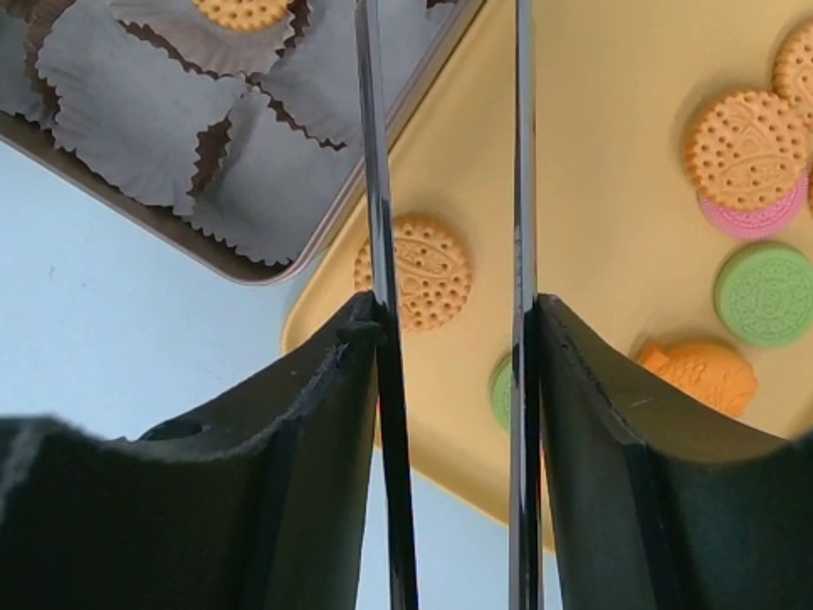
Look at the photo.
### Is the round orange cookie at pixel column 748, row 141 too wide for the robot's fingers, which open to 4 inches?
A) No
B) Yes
A)

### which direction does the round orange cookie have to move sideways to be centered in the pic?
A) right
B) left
B)

